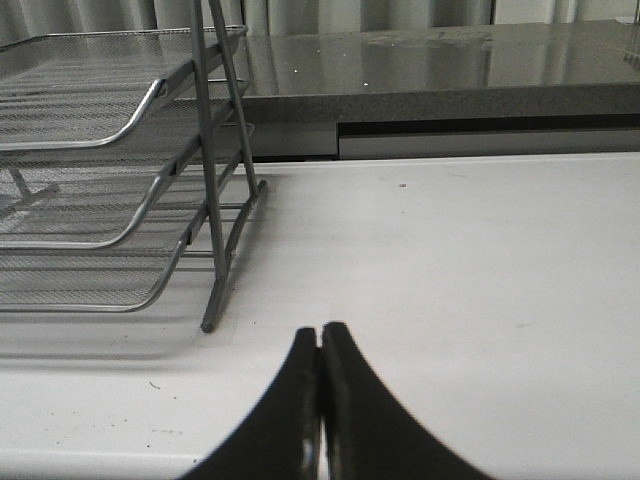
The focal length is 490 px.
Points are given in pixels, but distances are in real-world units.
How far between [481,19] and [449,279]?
1010mm

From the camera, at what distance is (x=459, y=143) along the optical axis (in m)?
0.68

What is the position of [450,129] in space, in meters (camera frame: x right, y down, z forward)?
(0.183, -0.136, 0.677)

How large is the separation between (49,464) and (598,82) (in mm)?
696

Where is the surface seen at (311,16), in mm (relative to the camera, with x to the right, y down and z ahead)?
(-14, -534, 1249)

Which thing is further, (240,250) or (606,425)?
(240,250)

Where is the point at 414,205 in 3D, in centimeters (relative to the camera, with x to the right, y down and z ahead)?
(11.2, -2.6, 56.5)

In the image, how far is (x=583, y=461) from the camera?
27.8cm

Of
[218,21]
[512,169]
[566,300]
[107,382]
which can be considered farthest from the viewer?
[512,169]

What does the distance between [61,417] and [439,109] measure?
538 millimetres

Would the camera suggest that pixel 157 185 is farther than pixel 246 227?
No

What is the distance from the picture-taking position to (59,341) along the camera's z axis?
39.0cm

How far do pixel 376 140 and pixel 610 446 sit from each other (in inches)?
18.90

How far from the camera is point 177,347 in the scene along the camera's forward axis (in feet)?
1.24

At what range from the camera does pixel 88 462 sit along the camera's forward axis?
0.976ft

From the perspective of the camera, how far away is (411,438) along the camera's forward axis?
0.07m

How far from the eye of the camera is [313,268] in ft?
1.52

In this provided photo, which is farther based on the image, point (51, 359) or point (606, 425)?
point (51, 359)

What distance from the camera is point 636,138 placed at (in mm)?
660

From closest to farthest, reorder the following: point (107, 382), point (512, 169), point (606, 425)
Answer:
point (606, 425) → point (107, 382) → point (512, 169)

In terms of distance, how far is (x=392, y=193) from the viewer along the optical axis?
59.3 cm

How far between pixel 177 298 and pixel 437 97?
0.42 m
